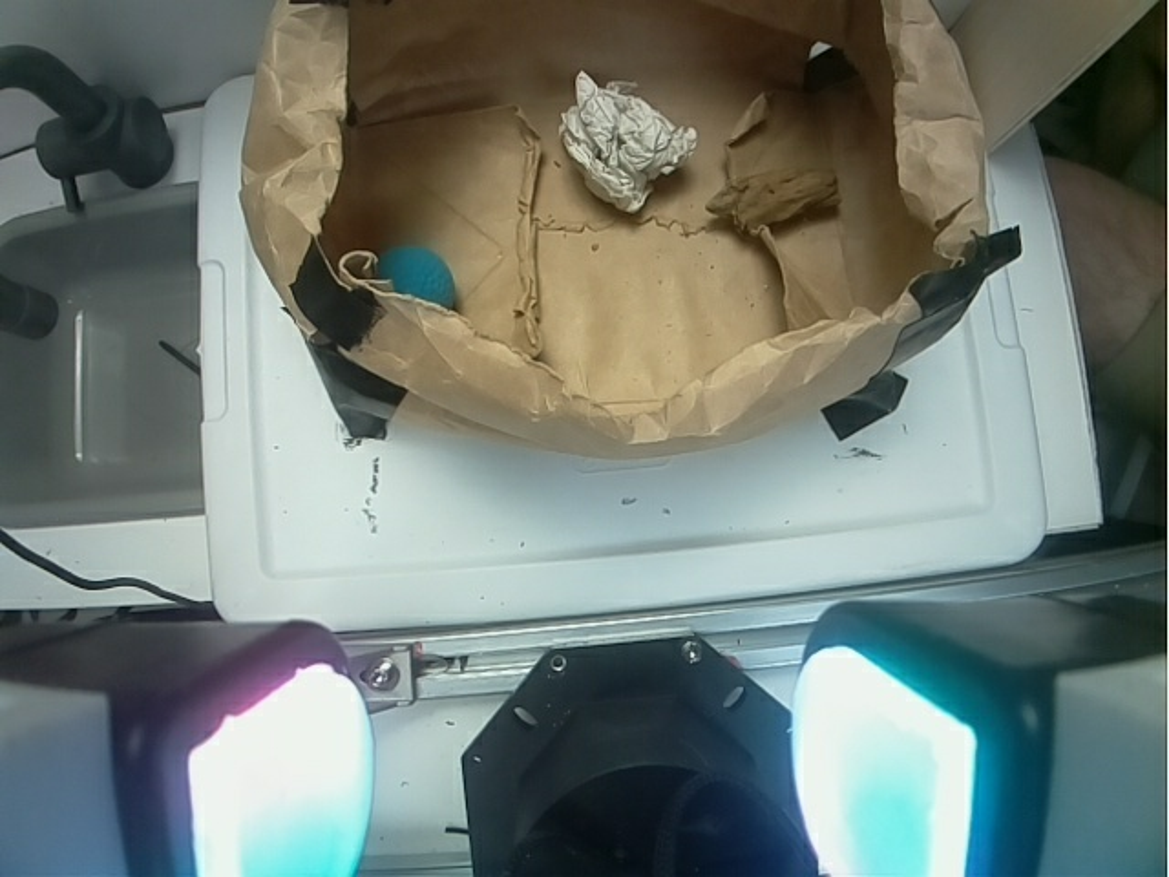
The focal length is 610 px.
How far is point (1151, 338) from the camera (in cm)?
36.6
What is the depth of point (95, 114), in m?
0.278
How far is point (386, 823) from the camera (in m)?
0.280
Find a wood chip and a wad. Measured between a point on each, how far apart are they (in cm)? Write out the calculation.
Wood chip: at (777, 194), depth ≈ 27.7 cm
Wad: at (621, 139), depth ≈ 27.4 cm
Offset in the image plane ≈ 7.7 cm
Depth offset = 27.7 - 27.4 = 0.3 cm
Distance = √(offset in the image plane² + depth offset²) = √(7.7² + 0.3²) = 7.7 cm
